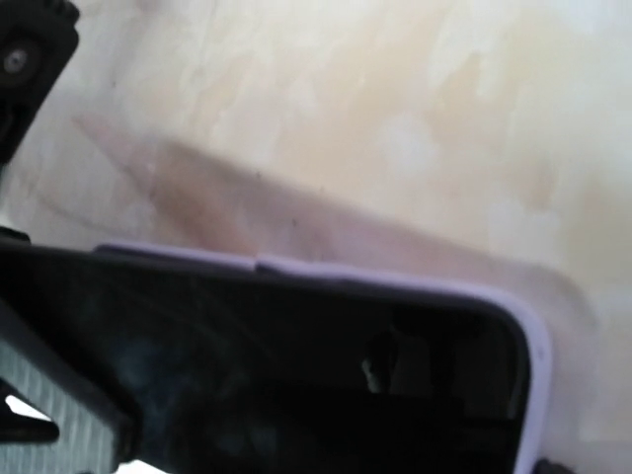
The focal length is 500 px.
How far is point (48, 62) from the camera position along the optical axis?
133mm

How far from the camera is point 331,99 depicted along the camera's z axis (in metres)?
0.132

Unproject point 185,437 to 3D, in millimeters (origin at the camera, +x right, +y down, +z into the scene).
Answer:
(-29, 46, 108)

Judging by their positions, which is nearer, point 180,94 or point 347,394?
point 347,394

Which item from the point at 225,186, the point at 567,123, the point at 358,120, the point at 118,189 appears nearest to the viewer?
the point at 567,123

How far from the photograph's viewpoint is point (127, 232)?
0.175 metres

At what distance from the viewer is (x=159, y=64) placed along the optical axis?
0.175 m

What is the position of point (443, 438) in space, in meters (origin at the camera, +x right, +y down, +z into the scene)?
(0.027, 0.041, 0.096)

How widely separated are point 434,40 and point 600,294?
70 mm

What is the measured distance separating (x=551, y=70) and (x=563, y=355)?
0.061 m

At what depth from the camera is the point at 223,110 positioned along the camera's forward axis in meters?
0.154

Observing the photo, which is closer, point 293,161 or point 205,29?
point 293,161

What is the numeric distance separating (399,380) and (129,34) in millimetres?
169

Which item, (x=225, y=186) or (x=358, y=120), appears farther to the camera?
(x=225, y=186)

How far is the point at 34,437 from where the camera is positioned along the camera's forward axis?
108 millimetres

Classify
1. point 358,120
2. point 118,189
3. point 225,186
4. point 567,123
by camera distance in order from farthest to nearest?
point 118,189 → point 225,186 → point 358,120 → point 567,123

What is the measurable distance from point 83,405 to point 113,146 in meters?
0.111

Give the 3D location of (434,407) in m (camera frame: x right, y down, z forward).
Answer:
(0.025, 0.034, 0.097)

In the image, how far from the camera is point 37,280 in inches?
4.66

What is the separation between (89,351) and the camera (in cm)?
11.4

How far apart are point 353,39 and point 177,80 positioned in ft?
0.227

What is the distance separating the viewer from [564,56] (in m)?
0.100
